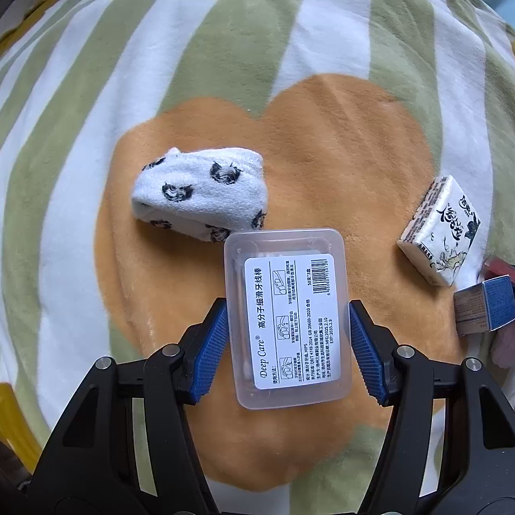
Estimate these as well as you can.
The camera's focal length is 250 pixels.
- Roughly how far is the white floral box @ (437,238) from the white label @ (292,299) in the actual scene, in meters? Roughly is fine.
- Best guess: 0.10 meters.
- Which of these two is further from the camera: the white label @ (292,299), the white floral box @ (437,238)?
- The white floral box, I'd say.
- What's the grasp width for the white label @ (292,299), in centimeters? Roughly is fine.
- That'd be about 4 centimeters.
